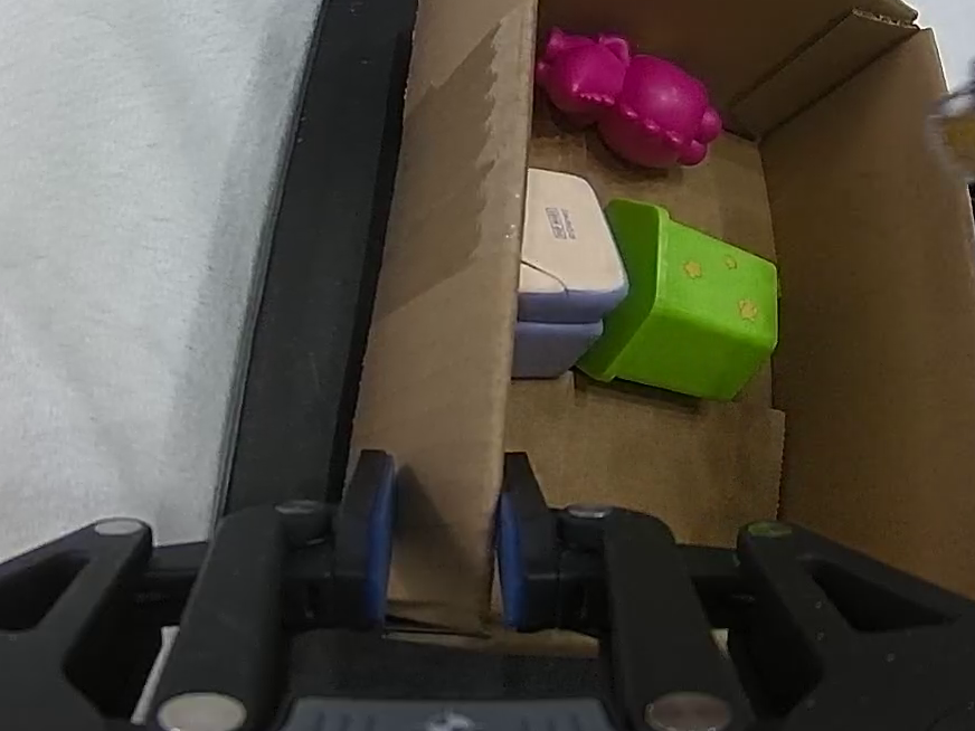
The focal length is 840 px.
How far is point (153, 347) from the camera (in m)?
0.214
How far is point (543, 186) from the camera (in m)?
0.217
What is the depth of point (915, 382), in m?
0.216
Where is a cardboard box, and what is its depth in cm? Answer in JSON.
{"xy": [863, 437], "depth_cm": 22.9}
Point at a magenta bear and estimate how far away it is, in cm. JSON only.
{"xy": [653, 114], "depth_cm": 25.6}
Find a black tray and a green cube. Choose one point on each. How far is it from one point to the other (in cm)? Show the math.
Black tray: pixel (311, 316), depth ≈ 23.2 cm
Green cube: pixel (696, 326), depth ≈ 22.1 cm
Offset across the image ≈ 10.6 cm
Depth offset = 23.2 − 22.1 = 1.1 cm
Distance = √(offset across the image² + depth offset²) = √(10.6² + 1.1²) = 10.7 cm
